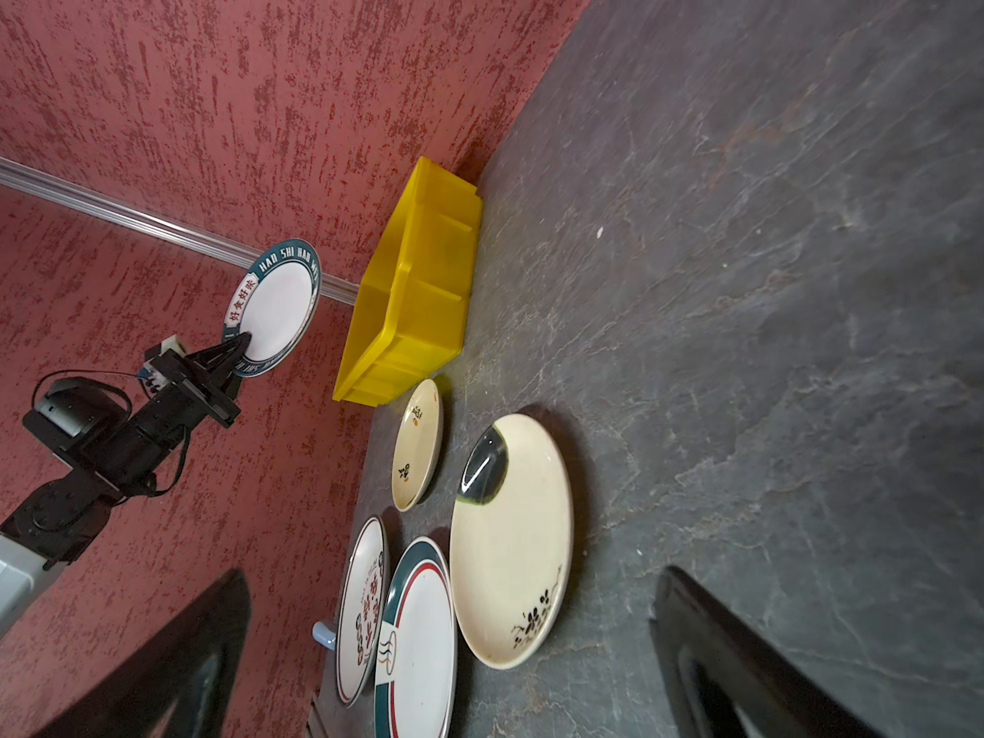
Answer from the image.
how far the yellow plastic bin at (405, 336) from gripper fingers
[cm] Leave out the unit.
37.8

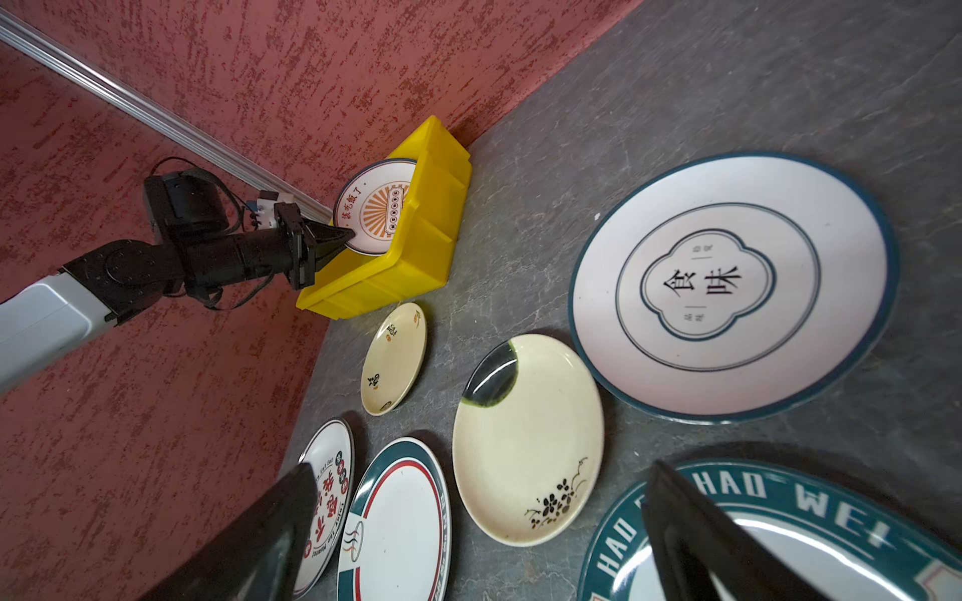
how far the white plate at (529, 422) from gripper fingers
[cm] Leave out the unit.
20.8

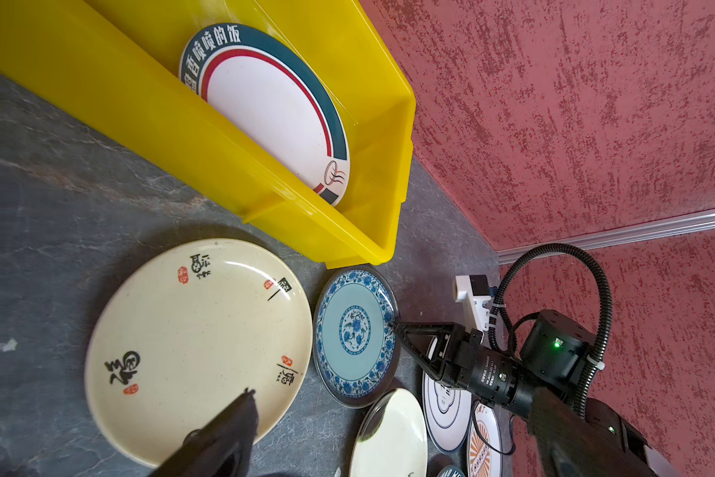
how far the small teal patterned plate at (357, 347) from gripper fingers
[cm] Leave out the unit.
26.2

